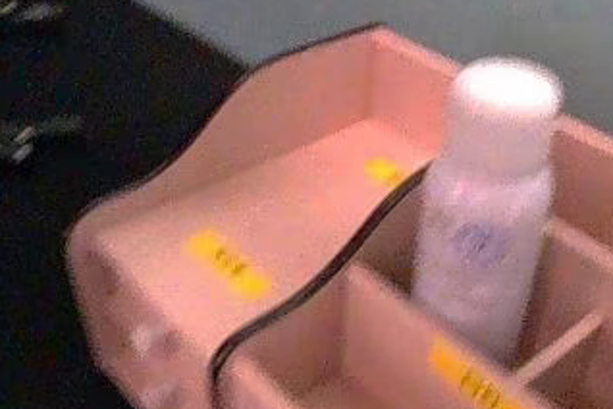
width of the bottle: 4.2cm
